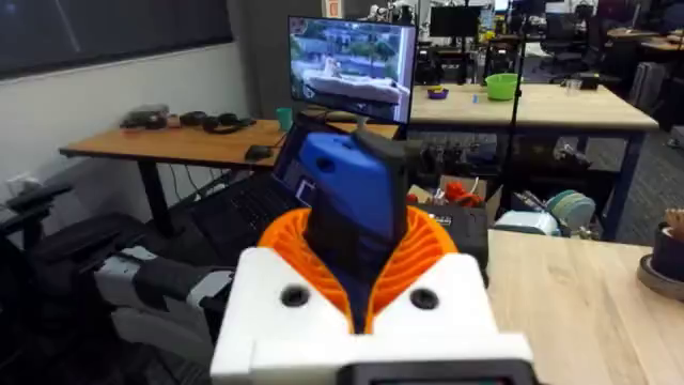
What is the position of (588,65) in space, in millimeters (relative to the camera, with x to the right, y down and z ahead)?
(3246, -1633, 5252)

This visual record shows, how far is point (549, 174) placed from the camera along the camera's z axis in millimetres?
2061

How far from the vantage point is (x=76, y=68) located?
2.078m

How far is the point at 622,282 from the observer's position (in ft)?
2.364

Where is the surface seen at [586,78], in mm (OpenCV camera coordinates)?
(1551, -704, 2533)

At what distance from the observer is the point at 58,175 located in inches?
79.67

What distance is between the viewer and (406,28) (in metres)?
1.371

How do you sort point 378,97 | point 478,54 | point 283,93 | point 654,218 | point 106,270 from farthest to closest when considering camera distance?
1. point 478,54
2. point 283,93
3. point 654,218
4. point 378,97
5. point 106,270

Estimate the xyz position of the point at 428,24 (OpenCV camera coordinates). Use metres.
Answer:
(0.983, -1.975, 4.736)

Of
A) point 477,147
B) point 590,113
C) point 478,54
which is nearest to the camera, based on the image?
point 590,113

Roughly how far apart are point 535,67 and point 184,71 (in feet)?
16.422

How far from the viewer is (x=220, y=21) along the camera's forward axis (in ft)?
10.501

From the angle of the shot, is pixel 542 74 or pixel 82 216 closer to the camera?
pixel 82 216

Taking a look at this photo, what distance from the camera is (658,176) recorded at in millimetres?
2965

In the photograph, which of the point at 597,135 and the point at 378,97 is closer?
the point at 378,97

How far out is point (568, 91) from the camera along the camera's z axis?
251.8 centimetres

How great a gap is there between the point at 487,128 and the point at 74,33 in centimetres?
223.0

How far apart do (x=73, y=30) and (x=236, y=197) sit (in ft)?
5.667

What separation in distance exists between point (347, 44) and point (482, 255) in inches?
43.09

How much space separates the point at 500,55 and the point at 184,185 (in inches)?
112.31

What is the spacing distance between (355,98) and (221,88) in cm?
200.9

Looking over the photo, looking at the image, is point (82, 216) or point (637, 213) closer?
point (82, 216)

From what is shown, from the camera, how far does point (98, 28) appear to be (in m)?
2.191
